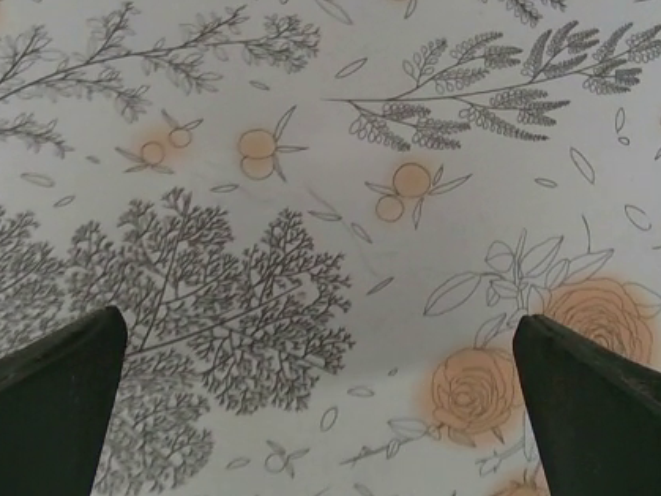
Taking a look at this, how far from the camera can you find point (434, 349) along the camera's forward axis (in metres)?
0.19

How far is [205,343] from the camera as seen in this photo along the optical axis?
18.1 centimetres

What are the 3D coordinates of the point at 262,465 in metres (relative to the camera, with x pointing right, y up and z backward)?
(-0.020, -0.064, -0.181)

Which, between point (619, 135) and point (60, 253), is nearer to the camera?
point (60, 253)

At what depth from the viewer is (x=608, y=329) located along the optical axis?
19.6 centimetres

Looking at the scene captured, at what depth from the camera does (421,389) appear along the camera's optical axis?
0.616 feet

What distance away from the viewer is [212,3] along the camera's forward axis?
7.24 inches

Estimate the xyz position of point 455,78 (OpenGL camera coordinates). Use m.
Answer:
(0.039, 0.053, -0.192)

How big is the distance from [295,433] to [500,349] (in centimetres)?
6.7

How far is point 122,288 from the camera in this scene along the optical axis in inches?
7.01

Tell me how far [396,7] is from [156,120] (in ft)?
0.27

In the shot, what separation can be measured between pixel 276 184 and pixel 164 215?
0.111ft

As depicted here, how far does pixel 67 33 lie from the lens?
17.8 centimetres

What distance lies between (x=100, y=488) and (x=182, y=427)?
29mm

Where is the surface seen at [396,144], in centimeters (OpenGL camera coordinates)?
(2.0, 3.1, -18.9)

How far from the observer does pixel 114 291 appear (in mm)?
178

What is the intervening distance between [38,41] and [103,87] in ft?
0.07

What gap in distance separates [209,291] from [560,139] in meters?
0.12

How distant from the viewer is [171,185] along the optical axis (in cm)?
18.1
